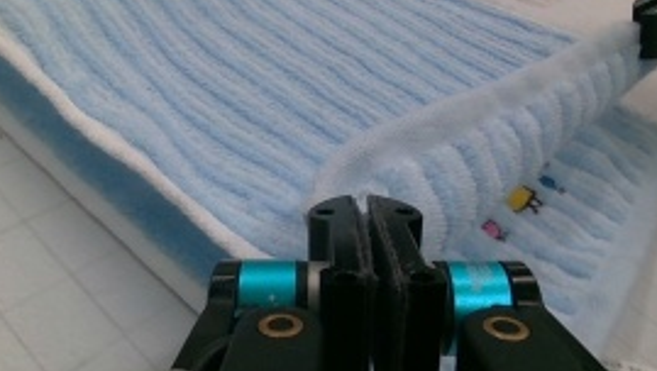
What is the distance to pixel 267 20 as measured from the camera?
0.256 metres

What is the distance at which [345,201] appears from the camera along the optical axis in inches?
4.22

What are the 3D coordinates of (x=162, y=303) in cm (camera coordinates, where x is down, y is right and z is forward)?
(3.2, -4.5, 14.1)

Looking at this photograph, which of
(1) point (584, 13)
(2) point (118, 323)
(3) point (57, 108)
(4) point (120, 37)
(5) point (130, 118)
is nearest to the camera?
(2) point (118, 323)

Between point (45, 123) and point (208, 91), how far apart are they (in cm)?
6.1

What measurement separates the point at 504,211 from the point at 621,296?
52 millimetres

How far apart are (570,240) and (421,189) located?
0.289 feet

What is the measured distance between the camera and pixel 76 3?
20.6cm

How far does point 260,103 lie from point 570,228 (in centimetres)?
13.5

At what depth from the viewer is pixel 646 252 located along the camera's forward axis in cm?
22.0

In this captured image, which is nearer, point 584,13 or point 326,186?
point 326,186

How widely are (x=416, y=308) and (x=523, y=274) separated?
19 millimetres

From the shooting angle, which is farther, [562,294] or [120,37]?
[120,37]

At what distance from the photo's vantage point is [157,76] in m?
0.204

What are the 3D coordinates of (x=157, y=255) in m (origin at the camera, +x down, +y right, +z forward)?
(0.020, -0.050, 0.151)

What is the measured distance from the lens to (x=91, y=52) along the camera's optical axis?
0.198 metres

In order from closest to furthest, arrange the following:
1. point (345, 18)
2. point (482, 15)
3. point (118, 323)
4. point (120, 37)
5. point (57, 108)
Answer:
1. point (118, 323)
2. point (57, 108)
3. point (120, 37)
4. point (345, 18)
5. point (482, 15)

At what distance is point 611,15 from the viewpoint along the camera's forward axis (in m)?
0.431

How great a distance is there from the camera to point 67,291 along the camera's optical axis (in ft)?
0.444

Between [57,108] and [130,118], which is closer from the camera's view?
[57,108]

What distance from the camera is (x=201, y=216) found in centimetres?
13.8

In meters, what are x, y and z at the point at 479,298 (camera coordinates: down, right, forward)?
(0.017, 0.023, 0.080)

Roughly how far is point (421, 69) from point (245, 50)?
8.5 cm
